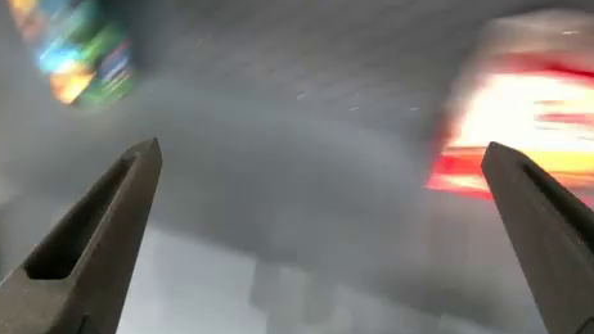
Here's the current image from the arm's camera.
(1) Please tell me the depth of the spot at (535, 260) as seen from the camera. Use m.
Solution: 0.098 m
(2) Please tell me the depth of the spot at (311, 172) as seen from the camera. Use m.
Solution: 0.359 m
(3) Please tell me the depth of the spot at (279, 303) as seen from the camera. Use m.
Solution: 0.291 m
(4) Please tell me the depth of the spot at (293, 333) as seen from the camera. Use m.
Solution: 0.282 m
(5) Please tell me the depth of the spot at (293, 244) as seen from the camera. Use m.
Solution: 0.315 m
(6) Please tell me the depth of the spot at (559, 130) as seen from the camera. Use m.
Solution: 0.243 m
